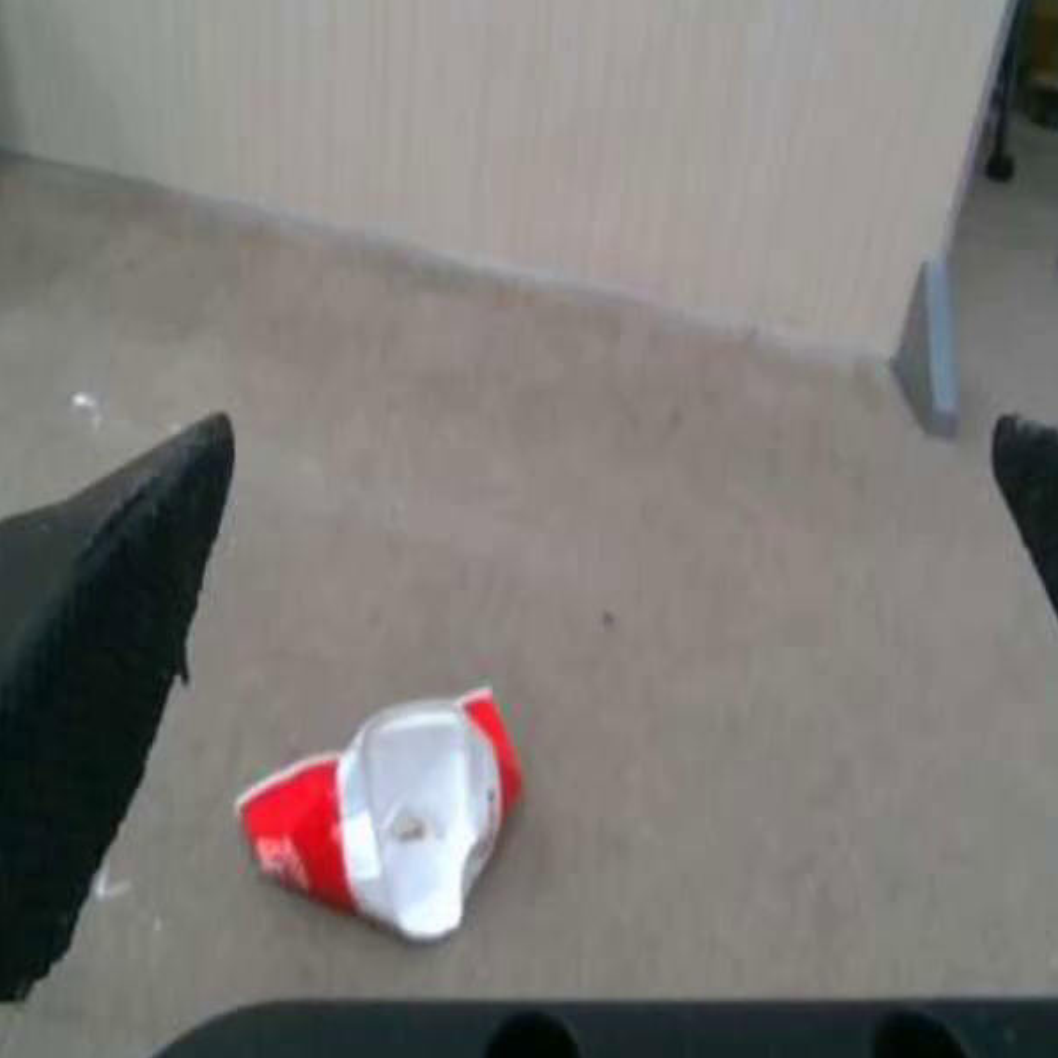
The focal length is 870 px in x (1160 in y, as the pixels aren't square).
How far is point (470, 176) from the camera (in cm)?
110.3
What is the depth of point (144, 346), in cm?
86.4
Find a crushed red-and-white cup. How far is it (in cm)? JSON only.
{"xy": [378, 826], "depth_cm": 44.2}
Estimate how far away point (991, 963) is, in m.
0.489
